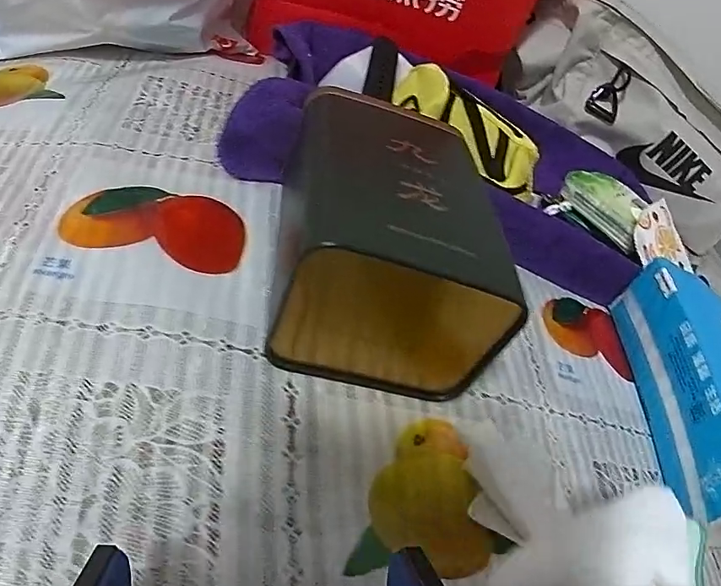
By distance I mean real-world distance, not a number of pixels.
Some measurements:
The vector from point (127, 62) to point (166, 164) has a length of 5.7 inches.
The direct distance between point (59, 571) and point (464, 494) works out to 5.6 inches.
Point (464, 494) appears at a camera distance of 7.1 inches.
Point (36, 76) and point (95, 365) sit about 9.9 inches from each other.
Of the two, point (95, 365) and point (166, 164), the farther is point (166, 164).
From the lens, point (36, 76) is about 11.1 inches away.
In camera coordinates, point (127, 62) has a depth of 12.8 inches.
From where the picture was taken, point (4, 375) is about 5.6 inches away.
